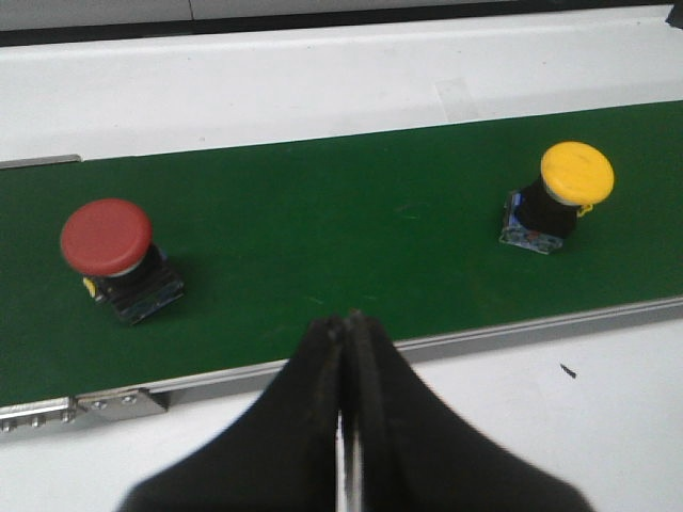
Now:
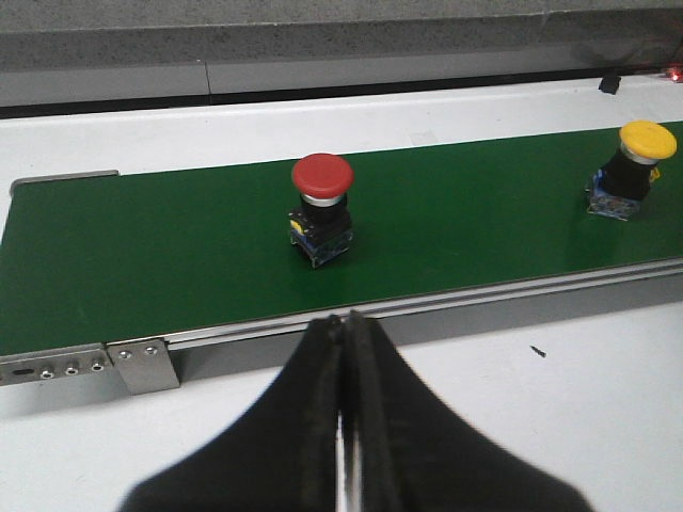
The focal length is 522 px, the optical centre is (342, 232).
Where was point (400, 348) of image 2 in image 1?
[414, 364]
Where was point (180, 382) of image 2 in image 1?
[167, 407]
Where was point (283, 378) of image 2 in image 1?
on the gripper
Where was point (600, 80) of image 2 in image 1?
[670, 8]
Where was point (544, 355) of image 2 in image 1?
[575, 376]
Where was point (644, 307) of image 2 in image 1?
out of view
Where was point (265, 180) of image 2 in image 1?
[261, 168]
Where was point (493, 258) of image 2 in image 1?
[533, 284]
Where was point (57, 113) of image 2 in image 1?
[8, 43]
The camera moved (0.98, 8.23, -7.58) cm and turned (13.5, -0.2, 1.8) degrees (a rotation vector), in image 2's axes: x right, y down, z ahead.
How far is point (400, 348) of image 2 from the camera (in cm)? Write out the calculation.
In image 1: (414, 364)
Lens distortion: small
Corrected for the turn = (414, 364) rotated by (-13.5, 0.2, -1.8) degrees = (429, 503)
Disparity in y = 503 − 348 = 155 px
Pixels from centre = 503 − 232 = 271 px
Depth = (focal length × move down − pixels from centre × move ahead) / disparity = (522 × 8.23 − 271 × (-7.58)) / 155 = (4296.06 − (-2054.18)) / 155 = 6350.24 / 155 = 41.0 cm
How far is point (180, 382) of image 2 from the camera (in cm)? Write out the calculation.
In image 1: (167, 407)
Lens distortion: small
Corrected for the turn = (167, 407) rotated by (-13.5, 0.2, -1.8) degrees = (157, 565)
Disparity in y = 565 − 382 = 183 px
Pixels from centre = 565 − 232 = 333 px
Depth = (focal length × move down − pixels from centre × move ahead) / disparity = (522 × 8.23 − 333 × (-7.58)) / 183 = (4296.06 − (-2524.14)) / 183 = 6820.2 / 183 = 37.3 cm
